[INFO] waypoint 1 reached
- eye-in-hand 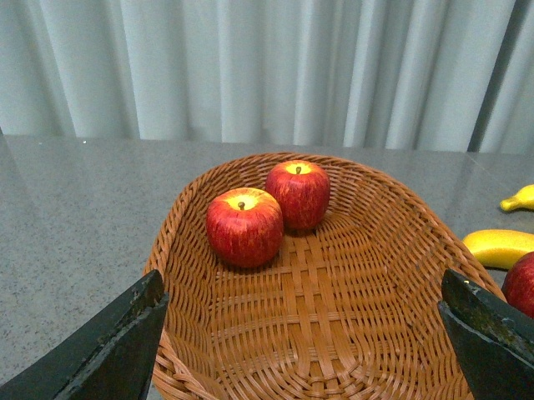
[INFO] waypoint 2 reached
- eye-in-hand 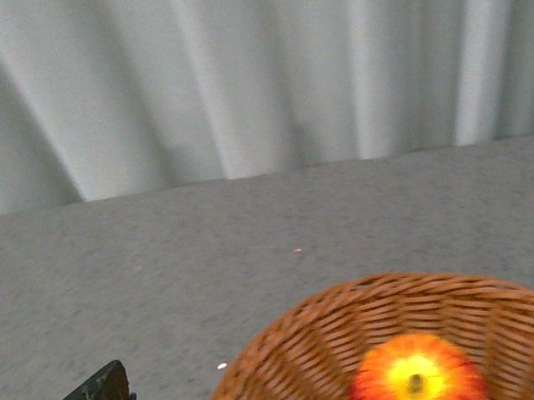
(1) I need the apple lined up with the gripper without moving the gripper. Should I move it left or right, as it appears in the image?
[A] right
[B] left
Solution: [B] left
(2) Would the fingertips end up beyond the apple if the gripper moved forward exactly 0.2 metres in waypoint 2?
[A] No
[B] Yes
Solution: [B] Yes
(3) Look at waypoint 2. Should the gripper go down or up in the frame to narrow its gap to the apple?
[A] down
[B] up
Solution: [A] down
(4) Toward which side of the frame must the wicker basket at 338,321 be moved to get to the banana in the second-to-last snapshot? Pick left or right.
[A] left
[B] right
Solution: [B] right
